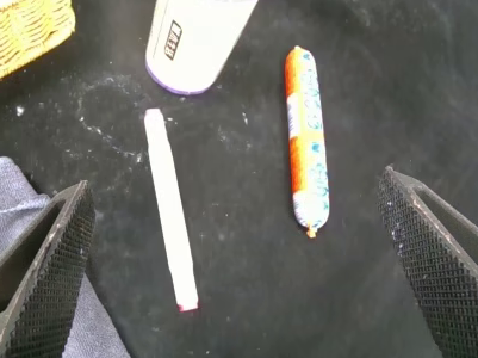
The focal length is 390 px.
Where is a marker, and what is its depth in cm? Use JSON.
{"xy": [169, 211], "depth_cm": 27.9}
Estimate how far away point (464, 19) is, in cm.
47.3
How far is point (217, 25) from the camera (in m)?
0.253
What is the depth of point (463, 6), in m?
0.481
